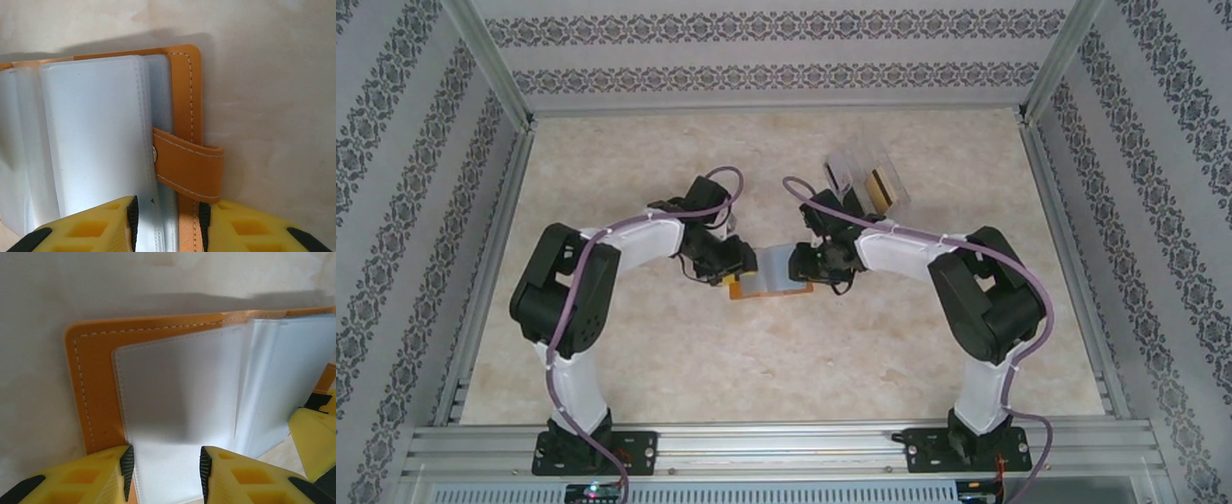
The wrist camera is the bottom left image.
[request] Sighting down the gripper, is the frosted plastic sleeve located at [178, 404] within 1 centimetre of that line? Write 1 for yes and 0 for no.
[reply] 0
